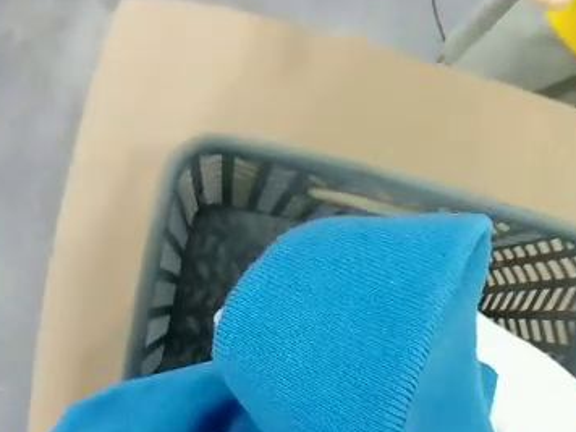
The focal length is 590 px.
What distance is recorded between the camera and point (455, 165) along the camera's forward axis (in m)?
0.402

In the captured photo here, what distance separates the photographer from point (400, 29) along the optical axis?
1.372m

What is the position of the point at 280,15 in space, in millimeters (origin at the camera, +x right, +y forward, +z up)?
(-26, 1332, 474)

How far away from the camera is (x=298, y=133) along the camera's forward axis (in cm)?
38.8

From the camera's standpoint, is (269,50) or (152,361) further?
(269,50)

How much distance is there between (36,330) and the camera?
45.93 inches

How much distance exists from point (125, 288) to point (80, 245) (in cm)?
4.0

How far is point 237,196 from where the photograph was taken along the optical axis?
33.9 centimetres

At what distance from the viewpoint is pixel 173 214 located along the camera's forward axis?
0.266 metres

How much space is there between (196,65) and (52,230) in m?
0.938

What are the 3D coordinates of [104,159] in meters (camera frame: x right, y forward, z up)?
(-0.119, 0.367, 0.038)

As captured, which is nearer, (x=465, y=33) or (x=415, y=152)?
(x=415, y=152)

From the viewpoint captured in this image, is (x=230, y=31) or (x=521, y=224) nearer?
(x=521, y=224)

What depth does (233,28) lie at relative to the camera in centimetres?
39.2

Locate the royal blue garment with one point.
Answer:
[343,335]

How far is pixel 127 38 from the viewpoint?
1.248 feet

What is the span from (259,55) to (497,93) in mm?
178

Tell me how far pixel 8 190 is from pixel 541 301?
1177mm
